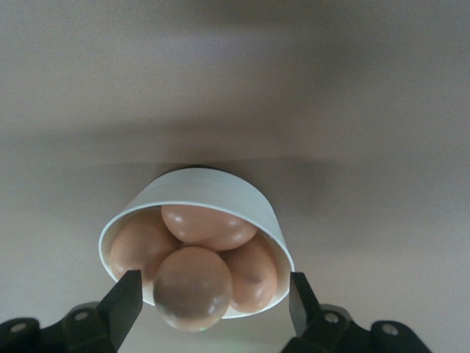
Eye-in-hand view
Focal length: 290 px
Question: Are the jaws located left of the top egg in this frame? (Y/N)
Answer: N

Question: To place the white bowl near (213, 191) at the top egg, would a person move it down or up in the picture?
Answer: down

